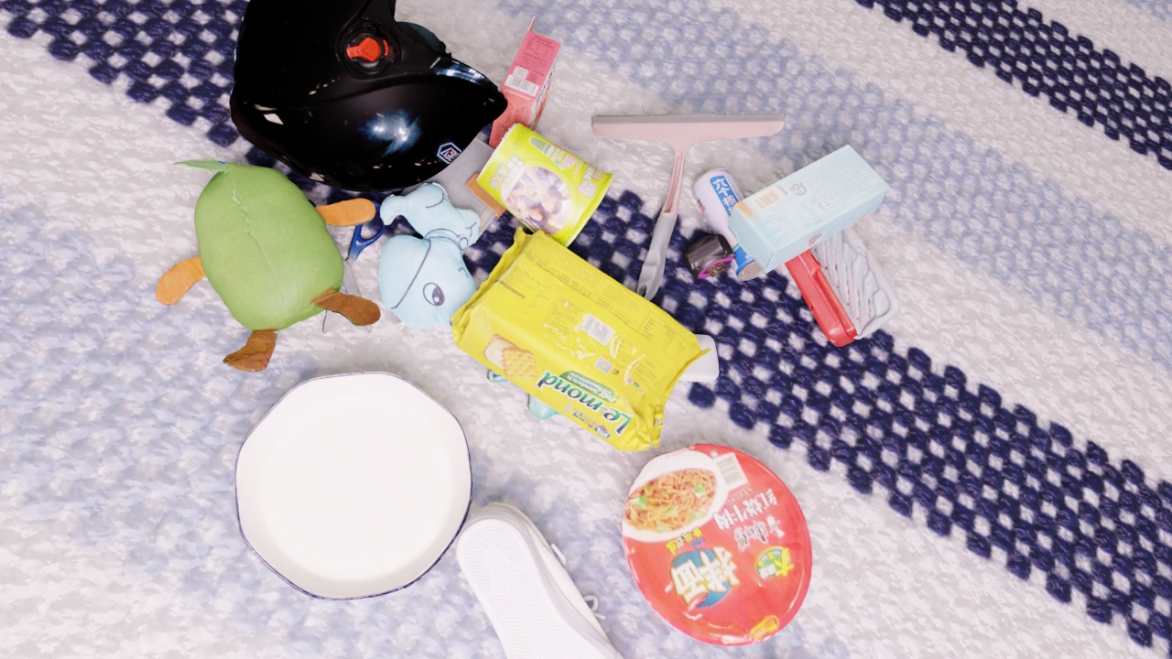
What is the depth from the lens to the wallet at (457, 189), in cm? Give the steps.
Edges: (441, 170), (495, 220)
Real size parallel to the image plane ≈ 8.3 cm
Size in the image = √((495 - 441)² + (220 - 170)²) = 74 px
Focal length ≈ 840 px
Distance = focal length × real size / size in the image = 840 × 8.3 / 74 = 94.2 cm
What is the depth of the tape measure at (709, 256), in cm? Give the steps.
Edges: (688, 267), (730, 246)
Real size parallel to the image plane ≈ 5.5 cm
Size in the image = √((730 - 688)² + (267 - 246)²) = 47 px
Distance = focal length × real size / size in the image = 840 × 5.5 / 47 = 98.3 cm
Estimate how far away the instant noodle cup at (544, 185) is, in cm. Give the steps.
Edges: (490, 155), (594, 212)
Real size parallel to the image plane ≈ 13.1 cm
Size in the image = √((594 - 490)² + (212 - 155)²) = 119 px
Distance = focal length × real size / size in the image = 840 × 13.1 / 119 = 92.5 cm
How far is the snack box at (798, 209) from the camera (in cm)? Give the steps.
Edges: (738, 245), (873, 169)
Real size parallel to the image plane ≈ 17.8 cm
Size in the image = √((873 - 738)² + (245 - 169)²) = 155 px
Distance = focal length × real size / size in the image = 840 × 17.8 / 155 = 96.5 cm
